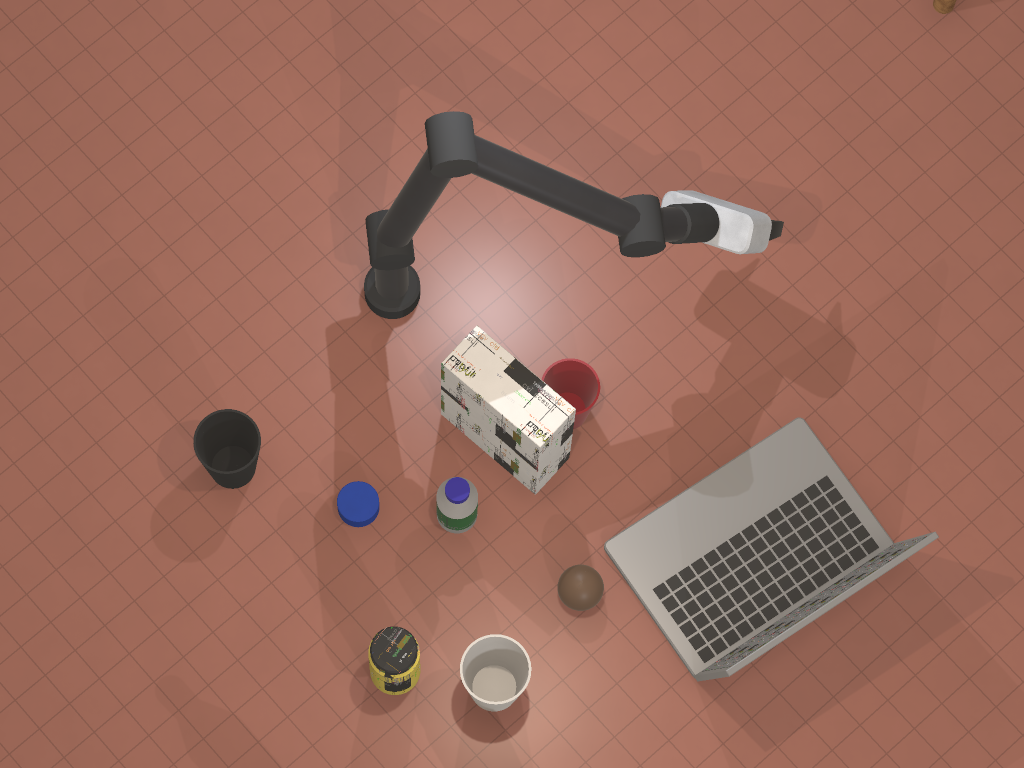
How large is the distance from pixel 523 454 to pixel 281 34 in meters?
0.689

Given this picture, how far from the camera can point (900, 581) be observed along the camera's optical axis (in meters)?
3.886

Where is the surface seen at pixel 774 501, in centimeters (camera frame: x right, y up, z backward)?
(32.5, -14.5, -390.1)

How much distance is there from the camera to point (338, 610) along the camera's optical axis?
151.94 inches

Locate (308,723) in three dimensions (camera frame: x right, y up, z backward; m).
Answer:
(-0.246, -0.411, -3.816)

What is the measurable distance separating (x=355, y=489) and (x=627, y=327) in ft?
1.332

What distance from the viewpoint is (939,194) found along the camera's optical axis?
404.3 centimetres

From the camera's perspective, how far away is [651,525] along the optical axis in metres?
3.888

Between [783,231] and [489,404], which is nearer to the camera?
[489,404]

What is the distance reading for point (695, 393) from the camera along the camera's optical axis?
3.954 m

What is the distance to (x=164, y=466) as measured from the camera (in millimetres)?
3911

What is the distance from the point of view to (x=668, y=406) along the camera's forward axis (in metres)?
3.948

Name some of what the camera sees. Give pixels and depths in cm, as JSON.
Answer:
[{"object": "bottle", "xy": [457, 505], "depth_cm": 380.5}, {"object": "box", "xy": [506, 409], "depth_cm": 372.7}]

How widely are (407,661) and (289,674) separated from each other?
18.8cm

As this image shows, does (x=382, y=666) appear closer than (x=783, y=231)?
Yes

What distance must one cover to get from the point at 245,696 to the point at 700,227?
0.790m

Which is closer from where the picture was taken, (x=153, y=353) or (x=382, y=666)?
(x=382, y=666)

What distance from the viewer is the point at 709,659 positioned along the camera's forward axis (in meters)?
3.837
